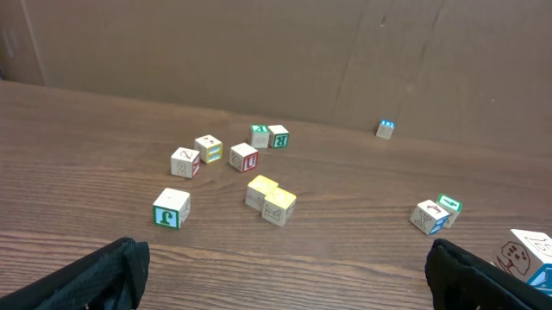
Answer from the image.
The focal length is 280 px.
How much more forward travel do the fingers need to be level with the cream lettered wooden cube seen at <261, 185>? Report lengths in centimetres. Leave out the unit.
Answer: 22.8
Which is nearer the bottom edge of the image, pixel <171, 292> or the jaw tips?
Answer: pixel <171, 292>
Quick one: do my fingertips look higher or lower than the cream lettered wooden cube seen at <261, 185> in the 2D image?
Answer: lower
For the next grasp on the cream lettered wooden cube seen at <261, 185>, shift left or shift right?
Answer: left
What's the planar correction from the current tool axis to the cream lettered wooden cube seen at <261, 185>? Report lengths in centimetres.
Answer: left 1.9, then down 11.6
